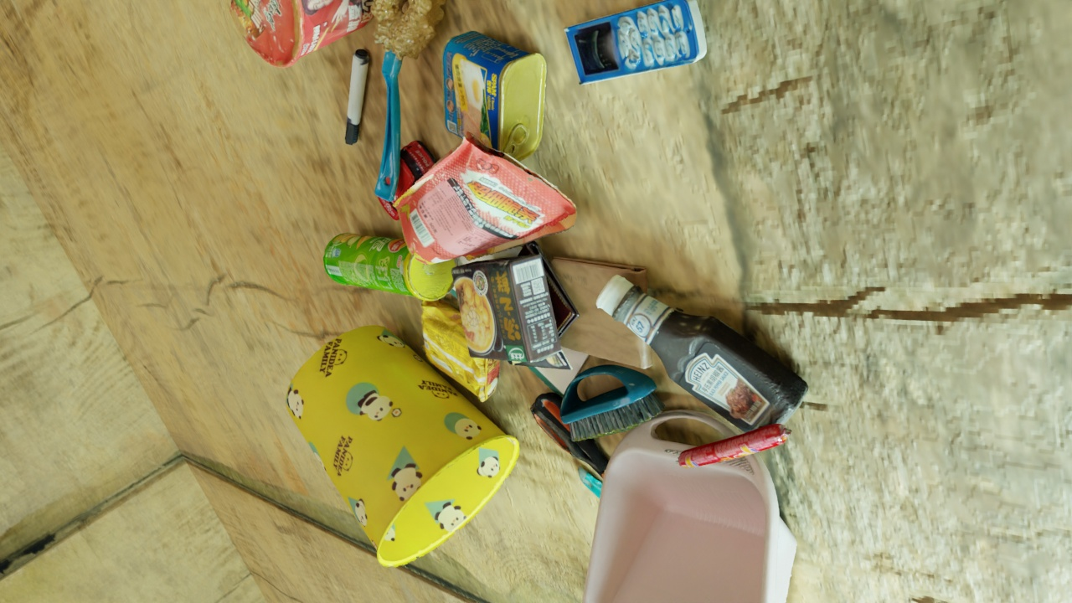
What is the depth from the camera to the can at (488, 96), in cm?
71.5
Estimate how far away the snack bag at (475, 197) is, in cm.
76.0
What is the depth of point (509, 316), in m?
0.781
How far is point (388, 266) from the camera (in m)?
0.929
